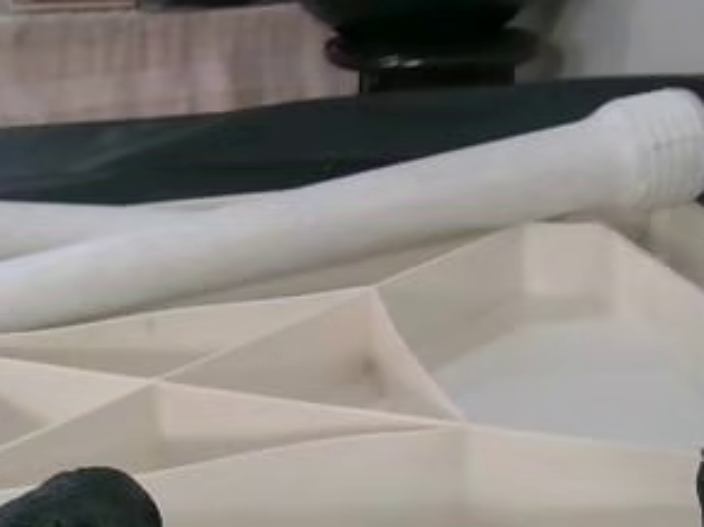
camera range to pixel column 192, row 479 (centimetres)	25.9
pixel column 435, row 316 distance to camera (centimetres)	37.8
pixel column 54, row 95 camera range (centimetres)	136.4
straight-line distance pixel column 435, row 316 to pixel column 328, row 214 (centimetres)	5.7
